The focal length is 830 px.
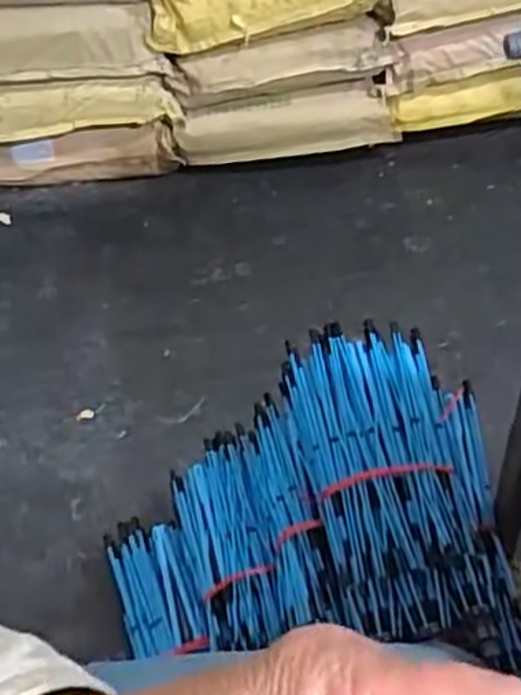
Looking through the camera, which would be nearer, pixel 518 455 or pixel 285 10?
pixel 518 455

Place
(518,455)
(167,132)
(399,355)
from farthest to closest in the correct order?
(167,132) > (399,355) > (518,455)

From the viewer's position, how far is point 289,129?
1.489 meters

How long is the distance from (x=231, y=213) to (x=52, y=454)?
0.517m

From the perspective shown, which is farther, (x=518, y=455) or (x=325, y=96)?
(x=325, y=96)

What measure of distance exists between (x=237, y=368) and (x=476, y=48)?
71.3 centimetres

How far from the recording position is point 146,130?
1481 mm

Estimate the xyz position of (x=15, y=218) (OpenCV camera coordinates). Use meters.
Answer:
(-0.449, -0.238, 1.509)

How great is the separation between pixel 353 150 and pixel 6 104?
2.060 ft

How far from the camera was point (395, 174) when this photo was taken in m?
1.502

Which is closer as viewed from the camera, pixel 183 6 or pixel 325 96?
pixel 183 6

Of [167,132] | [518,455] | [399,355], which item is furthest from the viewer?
[167,132]

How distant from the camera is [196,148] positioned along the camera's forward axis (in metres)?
1.510

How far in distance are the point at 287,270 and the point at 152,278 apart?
22.6 centimetres

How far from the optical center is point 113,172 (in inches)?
59.97

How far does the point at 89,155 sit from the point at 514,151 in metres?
0.778

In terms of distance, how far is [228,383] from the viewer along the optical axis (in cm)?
123.4

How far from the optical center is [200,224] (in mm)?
1454

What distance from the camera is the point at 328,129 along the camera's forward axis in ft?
4.902

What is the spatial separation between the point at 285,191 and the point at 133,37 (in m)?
0.379

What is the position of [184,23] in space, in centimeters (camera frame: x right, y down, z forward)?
(-13.0, -54.6, 134.1)

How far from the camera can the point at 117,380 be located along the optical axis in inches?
50.91

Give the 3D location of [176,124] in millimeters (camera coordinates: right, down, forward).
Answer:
(-155, -408, 1474)
